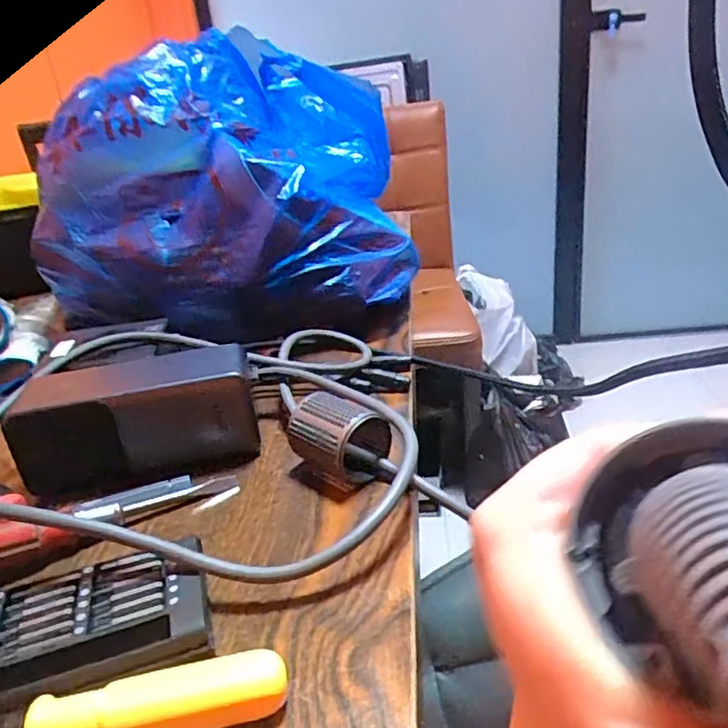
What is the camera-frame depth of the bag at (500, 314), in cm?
171.1
